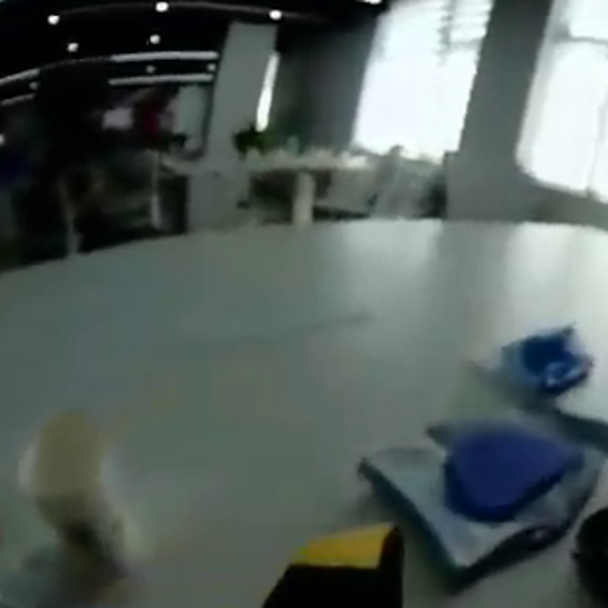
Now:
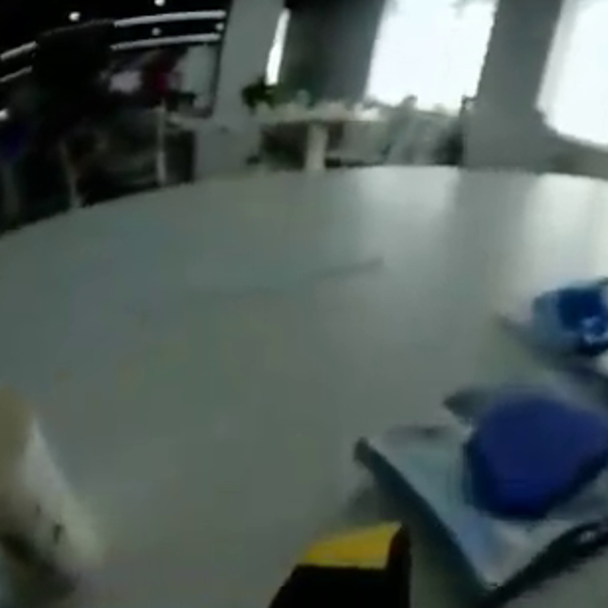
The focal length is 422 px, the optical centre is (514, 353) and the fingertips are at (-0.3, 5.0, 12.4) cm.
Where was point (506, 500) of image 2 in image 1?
[476, 505]
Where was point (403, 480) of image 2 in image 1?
[396, 489]
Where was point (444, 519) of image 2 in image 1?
[427, 518]
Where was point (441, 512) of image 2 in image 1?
[425, 513]
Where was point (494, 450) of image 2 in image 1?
[466, 469]
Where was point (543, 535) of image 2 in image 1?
[503, 532]
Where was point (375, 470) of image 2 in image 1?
[374, 482]
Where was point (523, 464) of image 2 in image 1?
[490, 479]
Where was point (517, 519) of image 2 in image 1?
[485, 521]
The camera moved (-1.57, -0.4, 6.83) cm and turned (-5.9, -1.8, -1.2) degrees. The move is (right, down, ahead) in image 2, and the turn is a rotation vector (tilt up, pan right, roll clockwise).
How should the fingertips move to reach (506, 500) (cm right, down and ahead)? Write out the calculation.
In image 1: (476, 505)
Lens distortion: too large to triangulate
Depth ≈ 21.8 cm
Right of the camera ≈ -0.5 cm
Down from the camera ≈ 7.9 cm
From the fingertips = (right, down, depth) - fingertips = (-0.5, 7.9, 21.8) - (-0.3, 5.0, 12.4) = (-0.2, 2.9, 9.4) cm
Between the fingers? no
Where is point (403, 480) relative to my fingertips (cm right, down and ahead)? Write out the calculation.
In image 1: (396, 489)
Lens distortion: too large to triangulate
Depth ≈ 19.3 cm
Right of the camera ≈ -5.4 cm
Down from the camera ≈ 6.2 cm
From the fingertips = (right, down, depth) - fingertips = (-5.4, 6.2, 19.3) - (-0.3, 5.0, 12.4) = (-5.1, 1.2, 6.9) cm
Between the fingers? no
